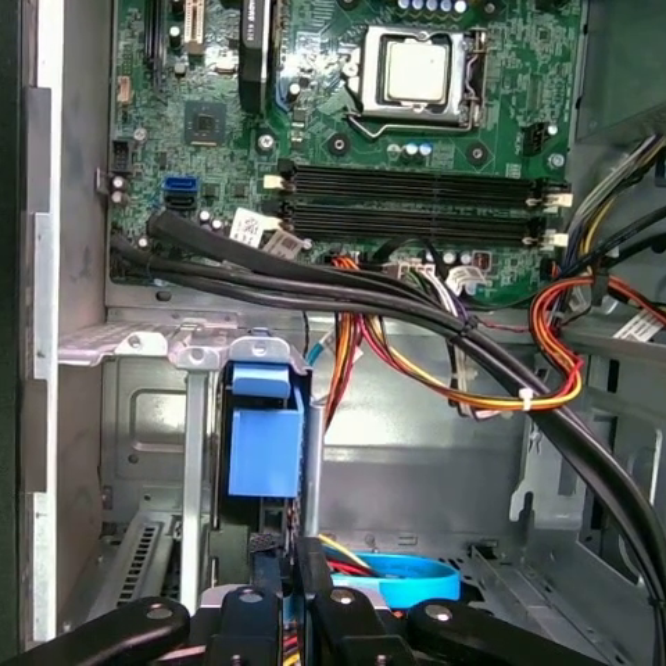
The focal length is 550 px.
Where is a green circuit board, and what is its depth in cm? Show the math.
Pixel: (532, 42)
Edge pixels: (114, 118), (569, 118)
Size in pixels = 569 - 114 = 455 px
Physical size: about 24.5 cm
Depth = focal length * physical size / size in pixels = 550 * 24.5 / 455 = 29.6 cm
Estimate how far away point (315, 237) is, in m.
0.295
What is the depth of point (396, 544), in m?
0.330
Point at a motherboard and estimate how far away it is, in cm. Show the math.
Pixel: (389, 131)
Edge pixels: (112, 135), (567, 152)
Size in pixels = sqrt((567 - 112)^2 + (152 - 135)^2) = 455 px
Physical size: about 24.6 cm
Depth = focal length * physical size / size in pixels = 550 * 24.6 / 455 = 29.7 cm
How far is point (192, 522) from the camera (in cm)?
16.9
